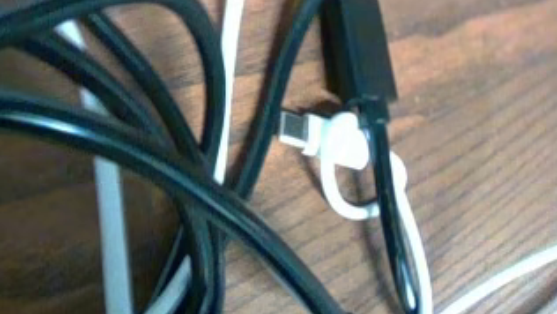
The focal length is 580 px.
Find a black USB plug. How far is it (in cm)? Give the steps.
Pixel: (355, 39)
Opposite edges: (323, 47), (385, 34)
Size in pixels = √((385 - 323)² + (47 - 34)²) = 63 px
True size ≈ 1.6 cm
Distance = focal length · true size / size in pixels = 580 · 1.6 / 63 = 14.7 cm
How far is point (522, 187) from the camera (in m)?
0.178
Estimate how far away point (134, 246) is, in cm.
12.1
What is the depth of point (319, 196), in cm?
14.3
